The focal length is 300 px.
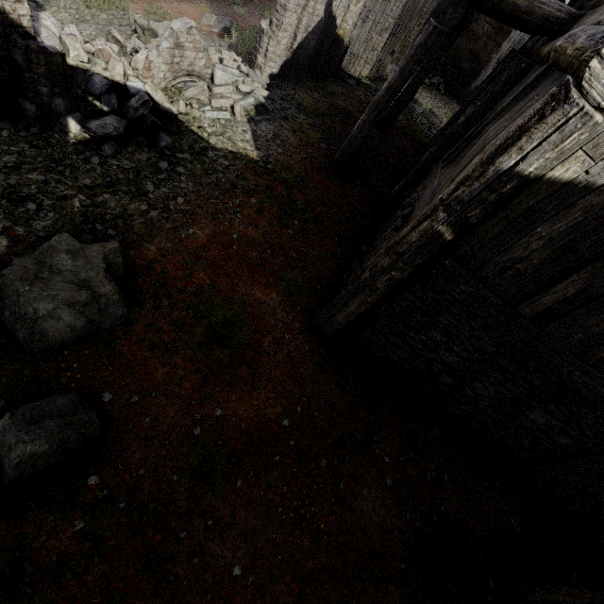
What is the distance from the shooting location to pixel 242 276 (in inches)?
239

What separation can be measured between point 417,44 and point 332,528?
31.2 feet

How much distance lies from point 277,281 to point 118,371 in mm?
3250

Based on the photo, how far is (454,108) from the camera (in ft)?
61.9

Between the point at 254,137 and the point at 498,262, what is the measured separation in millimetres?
7142

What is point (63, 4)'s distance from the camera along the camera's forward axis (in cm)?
995

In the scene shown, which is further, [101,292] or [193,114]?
[193,114]

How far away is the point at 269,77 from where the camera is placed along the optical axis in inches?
407

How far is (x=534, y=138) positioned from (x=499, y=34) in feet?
73.6

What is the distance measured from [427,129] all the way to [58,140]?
14847mm

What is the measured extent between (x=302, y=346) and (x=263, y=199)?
383 centimetres

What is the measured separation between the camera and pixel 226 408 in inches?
188

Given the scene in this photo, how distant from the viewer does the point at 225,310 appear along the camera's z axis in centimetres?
529

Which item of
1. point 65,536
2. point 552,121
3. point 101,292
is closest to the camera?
point 552,121

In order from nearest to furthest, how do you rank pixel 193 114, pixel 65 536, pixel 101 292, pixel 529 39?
pixel 65 536 → pixel 101 292 → pixel 193 114 → pixel 529 39

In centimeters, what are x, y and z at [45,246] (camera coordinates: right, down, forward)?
(-398, -86, 470)

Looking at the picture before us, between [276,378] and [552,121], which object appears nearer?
[552,121]

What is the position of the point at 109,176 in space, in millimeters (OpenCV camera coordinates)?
(-3844, -2491, 6016)

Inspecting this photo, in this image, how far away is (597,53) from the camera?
8.92ft

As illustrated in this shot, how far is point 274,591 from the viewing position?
3.85 meters

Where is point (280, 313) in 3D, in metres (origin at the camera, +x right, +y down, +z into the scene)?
(-0.42, 0.23, 6.00)

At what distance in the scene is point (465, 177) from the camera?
362 centimetres

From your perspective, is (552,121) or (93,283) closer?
(552,121)
